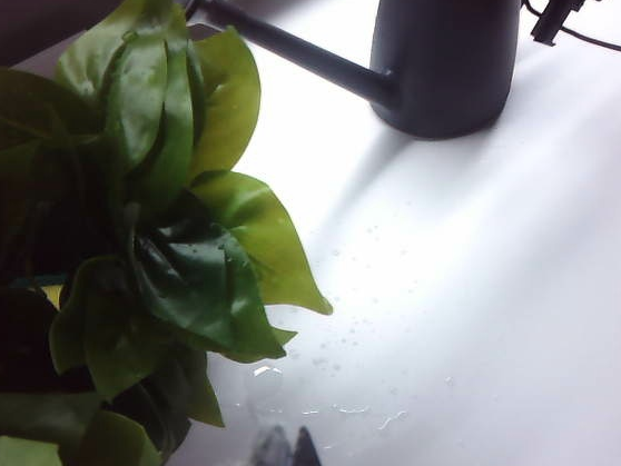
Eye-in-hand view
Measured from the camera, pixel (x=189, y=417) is 8 inches away.
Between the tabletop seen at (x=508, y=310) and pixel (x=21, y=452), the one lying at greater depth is the tabletop seen at (x=508, y=310).
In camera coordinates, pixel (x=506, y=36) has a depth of 17 inches.
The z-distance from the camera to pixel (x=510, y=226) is 17 inches.
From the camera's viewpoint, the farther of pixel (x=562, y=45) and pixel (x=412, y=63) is pixel (x=562, y=45).
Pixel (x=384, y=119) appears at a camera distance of 20 inches.
